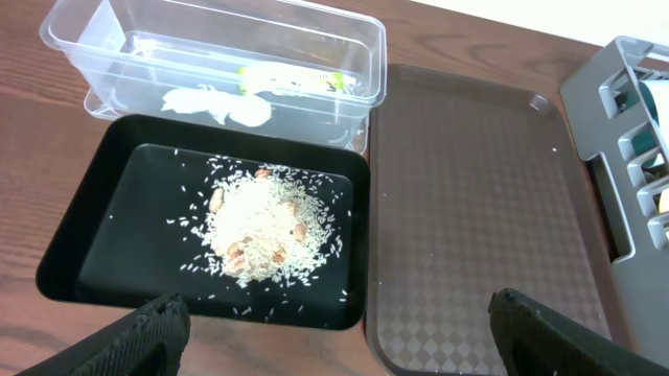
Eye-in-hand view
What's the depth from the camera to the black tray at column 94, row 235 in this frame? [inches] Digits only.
12.7
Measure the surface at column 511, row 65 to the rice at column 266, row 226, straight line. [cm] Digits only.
48.8
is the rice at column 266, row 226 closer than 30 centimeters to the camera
No
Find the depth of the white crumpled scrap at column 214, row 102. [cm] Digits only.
36.4
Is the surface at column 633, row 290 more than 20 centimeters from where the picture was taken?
Yes
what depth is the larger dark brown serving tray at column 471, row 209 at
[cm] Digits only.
41.9
